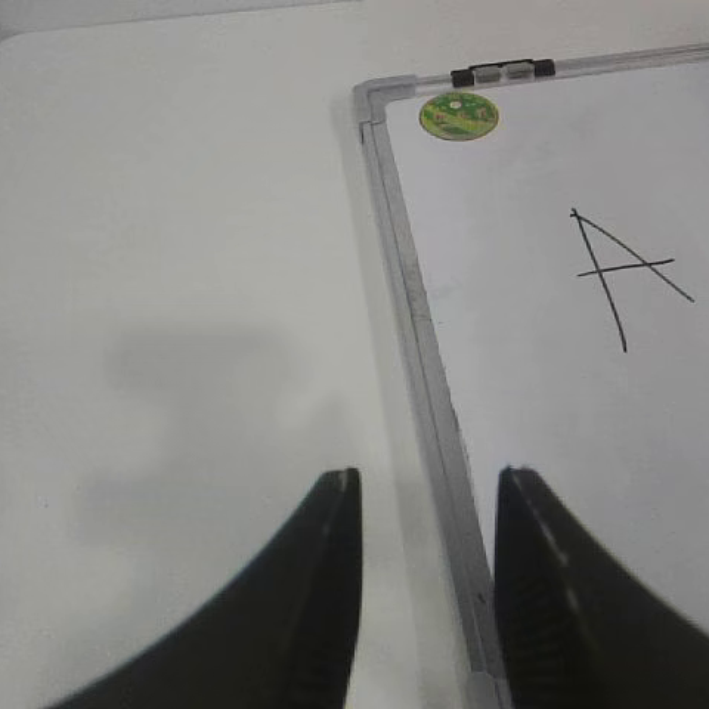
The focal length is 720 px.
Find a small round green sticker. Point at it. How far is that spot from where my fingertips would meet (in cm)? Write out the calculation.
Where the fingertips would meet: at (431, 544), depth ≈ 12.0 cm
Small round green sticker: at (452, 117), depth ≈ 51.8 cm
Forward = object depth - fingertip depth = 51.8 - 12.0 = 39.8 cm
Right of the fingertips ≈ 2.4 cm
Down from the fingertips ≈ -18.7 cm
Distance = sqrt(forward^2 + right^2 + down^2) = sqrt(39.8^2 + 2.4^2 + (-18.7)^2) = 44.0 cm
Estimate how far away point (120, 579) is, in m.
0.32
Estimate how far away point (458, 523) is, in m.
0.34
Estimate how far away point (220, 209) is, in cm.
46.7
